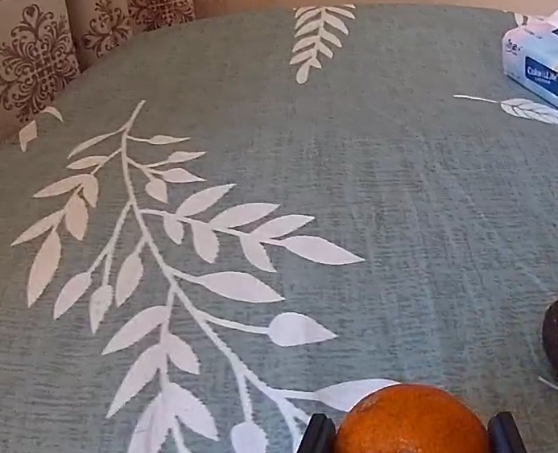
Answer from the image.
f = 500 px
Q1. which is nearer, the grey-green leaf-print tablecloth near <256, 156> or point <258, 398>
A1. It looks like point <258, 398> is nearer.

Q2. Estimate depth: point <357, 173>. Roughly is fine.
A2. 294 mm from the camera.

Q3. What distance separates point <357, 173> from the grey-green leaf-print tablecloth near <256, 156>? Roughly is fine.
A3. Close to 69 mm.

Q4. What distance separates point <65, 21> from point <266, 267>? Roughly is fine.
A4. Roughly 464 mm.

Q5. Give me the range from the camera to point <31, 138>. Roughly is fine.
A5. The depth is 398 mm.

